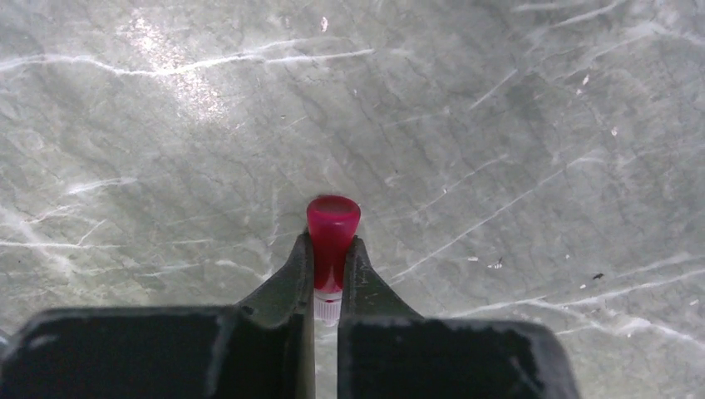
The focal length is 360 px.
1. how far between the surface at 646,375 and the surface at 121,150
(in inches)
11.8 inches
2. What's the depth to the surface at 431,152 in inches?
5.5 inches
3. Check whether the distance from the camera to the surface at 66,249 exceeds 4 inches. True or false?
true
